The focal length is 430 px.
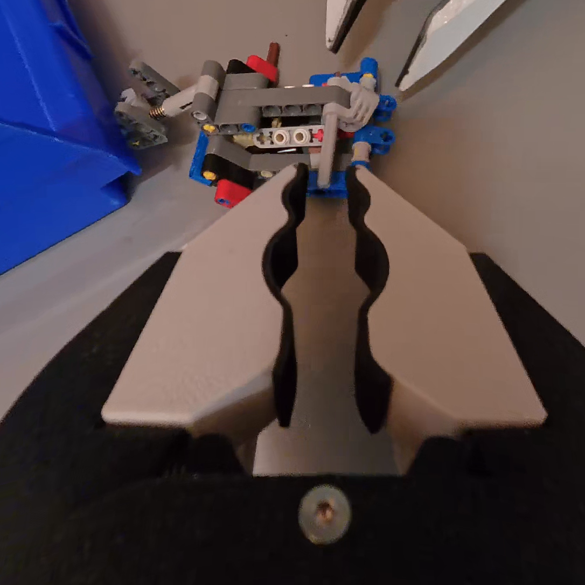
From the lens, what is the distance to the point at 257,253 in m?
0.097

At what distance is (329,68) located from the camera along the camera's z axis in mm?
188

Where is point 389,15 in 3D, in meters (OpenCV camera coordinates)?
(0.047, -0.134, 0.186)

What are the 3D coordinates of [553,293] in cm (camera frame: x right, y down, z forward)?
(10.2, -0.1, 16.2)

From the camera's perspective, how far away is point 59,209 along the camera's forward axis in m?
0.175

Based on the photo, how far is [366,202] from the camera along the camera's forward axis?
4.41 inches

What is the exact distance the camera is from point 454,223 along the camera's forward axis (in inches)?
6.76

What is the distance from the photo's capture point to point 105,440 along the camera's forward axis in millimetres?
68

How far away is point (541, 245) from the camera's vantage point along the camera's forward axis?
0.540 ft

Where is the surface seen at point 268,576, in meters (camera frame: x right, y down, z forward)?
(-0.002, 0.028, 0.052)

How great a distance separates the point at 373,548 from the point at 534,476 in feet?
0.080

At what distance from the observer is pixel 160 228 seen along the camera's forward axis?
0.643 feet

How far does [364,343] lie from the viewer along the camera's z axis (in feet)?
0.256
